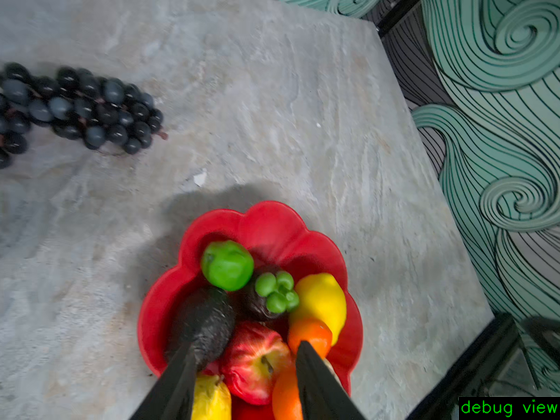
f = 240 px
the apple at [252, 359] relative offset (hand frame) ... 0.01 metres to the right; 0.12 metres down; 0.08 metres forward
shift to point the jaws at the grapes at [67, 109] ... 0.16 metres to the left; 0.07 metres up
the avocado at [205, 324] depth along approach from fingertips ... 0.09 metres
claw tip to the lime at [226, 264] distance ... 0.14 metres
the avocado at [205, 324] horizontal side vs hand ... left
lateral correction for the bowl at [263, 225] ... right
